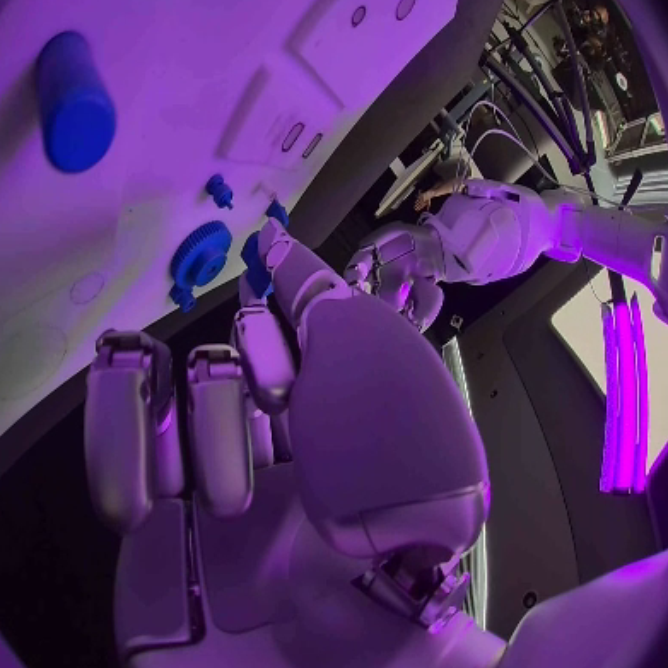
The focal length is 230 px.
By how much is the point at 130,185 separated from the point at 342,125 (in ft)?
0.675

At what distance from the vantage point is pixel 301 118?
143mm

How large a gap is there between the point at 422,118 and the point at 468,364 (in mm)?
2495

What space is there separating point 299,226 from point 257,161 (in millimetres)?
246

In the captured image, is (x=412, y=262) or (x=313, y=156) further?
(x=412, y=262)

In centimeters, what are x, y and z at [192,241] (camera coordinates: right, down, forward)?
(-11.1, -5.9, 15.4)

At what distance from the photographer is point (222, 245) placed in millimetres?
183

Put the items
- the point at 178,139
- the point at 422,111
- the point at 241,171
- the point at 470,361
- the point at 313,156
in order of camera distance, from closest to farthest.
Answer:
the point at 178,139 < the point at 241,171 < the point at 313,156 < the point at 422,111 < the point at 470,361

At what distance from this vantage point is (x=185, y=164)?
0.101m

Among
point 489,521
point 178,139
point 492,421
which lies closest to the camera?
point 178,139

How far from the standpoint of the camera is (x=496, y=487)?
1.276m

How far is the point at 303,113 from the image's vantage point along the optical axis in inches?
5.51

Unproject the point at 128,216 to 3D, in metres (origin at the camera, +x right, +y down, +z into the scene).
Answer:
(-0.112, -0.053, 0.088)

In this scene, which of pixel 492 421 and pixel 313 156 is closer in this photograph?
pixel 313 156

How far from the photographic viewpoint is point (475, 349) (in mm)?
2468

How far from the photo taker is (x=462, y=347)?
106.38 inches

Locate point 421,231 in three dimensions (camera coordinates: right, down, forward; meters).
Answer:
(0.106, -0.097, 0.256)

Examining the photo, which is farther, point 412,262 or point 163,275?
point 412,262

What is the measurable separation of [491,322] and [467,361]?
1.784ft

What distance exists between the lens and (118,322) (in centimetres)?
13.9

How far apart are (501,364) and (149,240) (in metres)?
2.625

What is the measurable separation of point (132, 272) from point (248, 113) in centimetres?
11.8

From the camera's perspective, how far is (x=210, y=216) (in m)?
0.160
